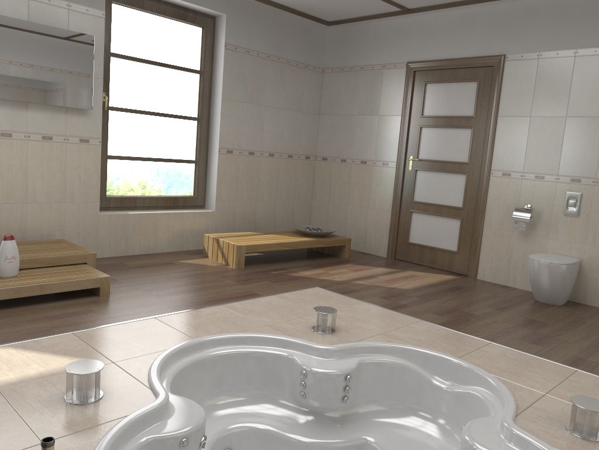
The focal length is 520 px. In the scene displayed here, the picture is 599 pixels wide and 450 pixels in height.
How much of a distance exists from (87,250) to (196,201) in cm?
174

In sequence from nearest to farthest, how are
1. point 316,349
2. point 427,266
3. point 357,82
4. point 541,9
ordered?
point 316,349 → point 541,9 → point 427,266 → point 357,82

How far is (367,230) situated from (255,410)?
3396 millimetres

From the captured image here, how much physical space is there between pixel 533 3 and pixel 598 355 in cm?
314

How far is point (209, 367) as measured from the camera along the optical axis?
9.34 feet

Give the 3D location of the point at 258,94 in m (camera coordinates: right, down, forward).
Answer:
(-0.45, -1.43, 5.72)

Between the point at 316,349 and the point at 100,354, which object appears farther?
the point at 316,349

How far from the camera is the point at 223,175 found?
554 centimetres

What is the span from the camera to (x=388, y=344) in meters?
3.02

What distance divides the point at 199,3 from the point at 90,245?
2.52 meters

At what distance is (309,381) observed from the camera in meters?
2.77

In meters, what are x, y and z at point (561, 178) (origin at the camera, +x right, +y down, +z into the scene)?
(2.28, -0.40, 4.52)

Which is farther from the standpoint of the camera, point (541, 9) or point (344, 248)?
point (344, 248)

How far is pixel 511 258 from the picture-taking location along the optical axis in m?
4.85

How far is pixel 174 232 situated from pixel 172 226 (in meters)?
0.07

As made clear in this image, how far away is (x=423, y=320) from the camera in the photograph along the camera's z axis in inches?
142

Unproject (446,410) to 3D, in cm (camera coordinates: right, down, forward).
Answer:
(81, 102, 285)

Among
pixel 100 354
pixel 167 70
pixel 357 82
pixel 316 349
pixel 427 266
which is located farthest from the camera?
pixel 357 82

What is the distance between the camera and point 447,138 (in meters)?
5.29

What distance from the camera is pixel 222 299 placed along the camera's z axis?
372 centimetres

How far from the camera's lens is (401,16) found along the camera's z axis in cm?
550

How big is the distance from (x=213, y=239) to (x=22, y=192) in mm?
1671

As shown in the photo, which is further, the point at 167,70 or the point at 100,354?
the point at 167,70
